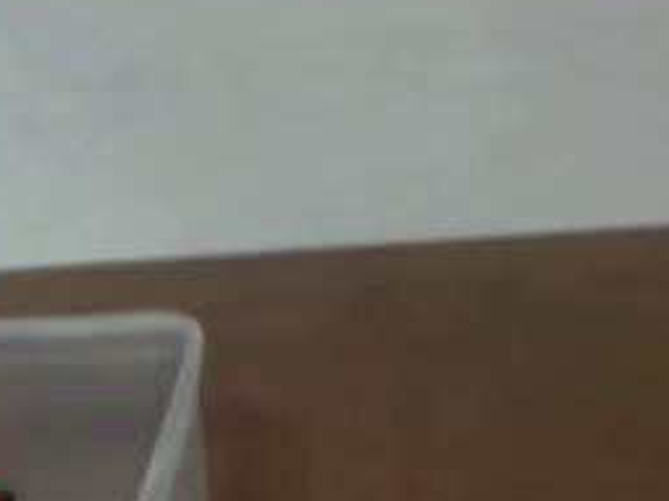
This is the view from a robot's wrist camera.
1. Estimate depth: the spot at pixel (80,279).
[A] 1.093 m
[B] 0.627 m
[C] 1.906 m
[B] 0.627 m
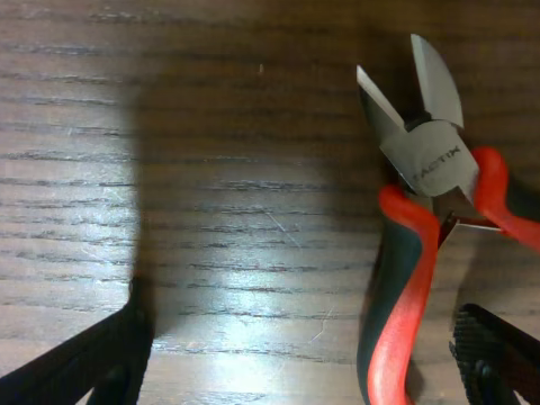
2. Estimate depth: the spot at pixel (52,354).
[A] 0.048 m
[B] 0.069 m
[B] 0.069 m
